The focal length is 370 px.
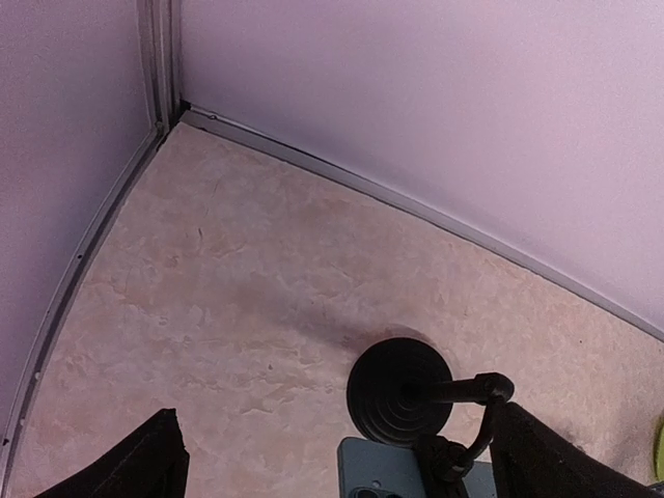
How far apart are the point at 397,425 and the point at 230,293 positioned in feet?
0.66

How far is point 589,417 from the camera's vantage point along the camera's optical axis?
0.40m

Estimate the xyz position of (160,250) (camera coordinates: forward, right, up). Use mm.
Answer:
(326, -166, -1)

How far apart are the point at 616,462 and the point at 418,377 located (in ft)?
1.38

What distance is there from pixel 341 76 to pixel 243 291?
22.6cm

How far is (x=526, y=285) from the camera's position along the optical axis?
1.448 ft

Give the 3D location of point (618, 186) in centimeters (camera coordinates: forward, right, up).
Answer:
(31.6, 31.6, 7.0)

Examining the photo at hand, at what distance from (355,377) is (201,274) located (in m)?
0.17

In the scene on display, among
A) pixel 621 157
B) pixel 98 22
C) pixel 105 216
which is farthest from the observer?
pixel 105 216

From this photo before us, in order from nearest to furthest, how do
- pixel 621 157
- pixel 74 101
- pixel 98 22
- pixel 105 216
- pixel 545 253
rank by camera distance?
pixel 98 22
pixel 74 101
pixel 621 157
pixel 105 216
pixel 545 253

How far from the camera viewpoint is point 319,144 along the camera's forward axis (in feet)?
1.38

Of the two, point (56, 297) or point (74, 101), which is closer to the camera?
point (74, 101)

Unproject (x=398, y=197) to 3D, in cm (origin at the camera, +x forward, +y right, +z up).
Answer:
(44.6, 8.1, 6.4)

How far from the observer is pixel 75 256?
319 mm

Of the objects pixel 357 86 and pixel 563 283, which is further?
pixel 563 283

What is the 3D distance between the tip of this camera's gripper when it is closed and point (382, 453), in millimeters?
137

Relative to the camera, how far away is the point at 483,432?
7.60 inches

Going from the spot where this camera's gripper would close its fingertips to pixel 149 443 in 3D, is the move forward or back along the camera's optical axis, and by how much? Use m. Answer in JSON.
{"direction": "back", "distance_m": 0.019}

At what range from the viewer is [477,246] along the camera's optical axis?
17.23 inches

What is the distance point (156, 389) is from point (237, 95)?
1.047 feet

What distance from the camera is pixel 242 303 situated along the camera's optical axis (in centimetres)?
33.1

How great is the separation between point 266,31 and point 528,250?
1.423ft

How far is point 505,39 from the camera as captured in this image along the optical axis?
239 millimetres

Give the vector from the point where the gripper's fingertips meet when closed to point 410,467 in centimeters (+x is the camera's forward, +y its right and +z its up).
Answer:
(10.6, 4.7, -8.7)

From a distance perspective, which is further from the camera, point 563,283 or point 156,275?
point 563,283

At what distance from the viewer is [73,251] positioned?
322mm

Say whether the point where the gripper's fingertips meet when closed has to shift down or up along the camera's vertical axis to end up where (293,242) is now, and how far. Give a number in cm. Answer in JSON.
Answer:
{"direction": "up", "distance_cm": 5.8}
